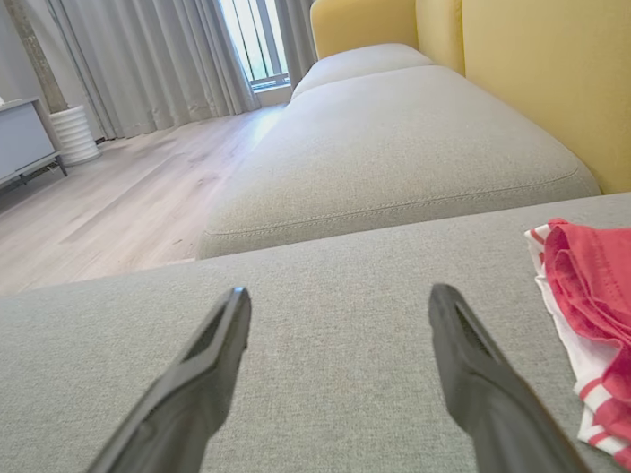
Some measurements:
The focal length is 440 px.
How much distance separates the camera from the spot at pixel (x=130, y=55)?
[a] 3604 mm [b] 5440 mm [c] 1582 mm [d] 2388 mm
a
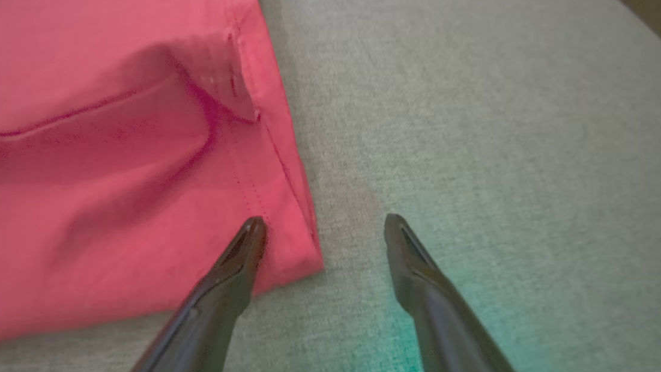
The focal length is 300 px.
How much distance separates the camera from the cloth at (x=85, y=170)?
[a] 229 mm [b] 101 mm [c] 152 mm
b
